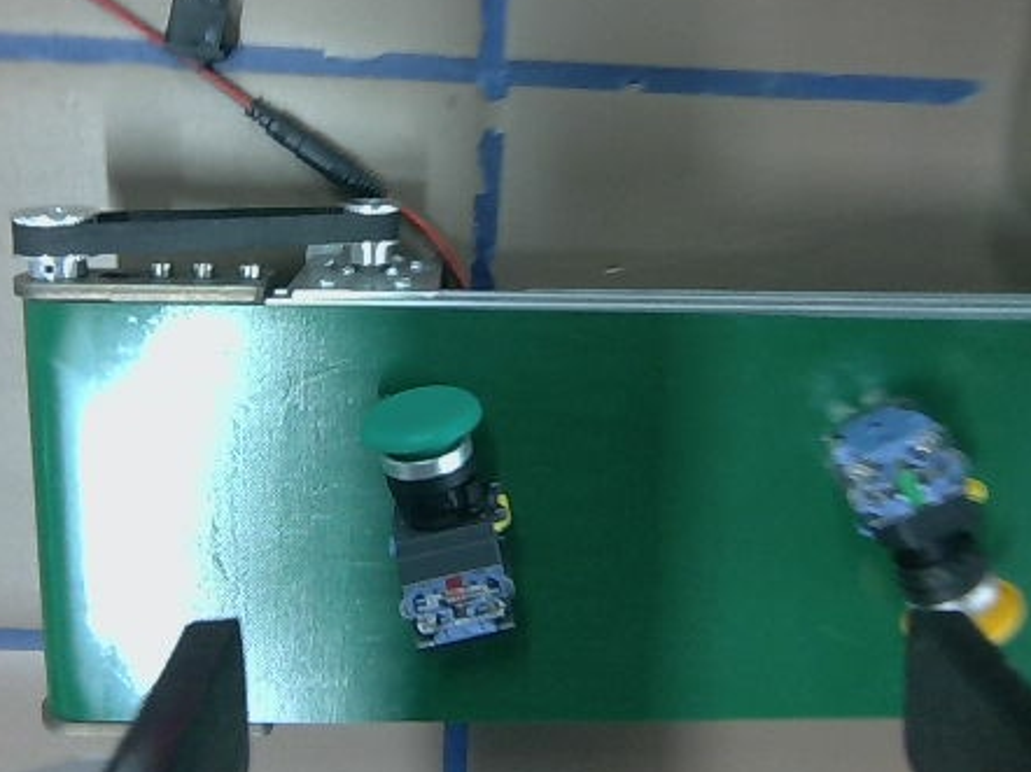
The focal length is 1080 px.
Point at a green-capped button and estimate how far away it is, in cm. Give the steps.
Position in the image: (421, 420)
Opposite edges: (365, 422), (477, 422)
Size in the image = 477 - 365 = 112 px
Real size ≈ 3.7 cm
Distance from the camera = focal length · real size / size in the image = 1080 · 3.7 / 112 = 35.7 cm
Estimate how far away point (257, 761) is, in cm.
45.8
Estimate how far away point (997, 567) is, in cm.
36.9
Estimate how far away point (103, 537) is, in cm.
35.8
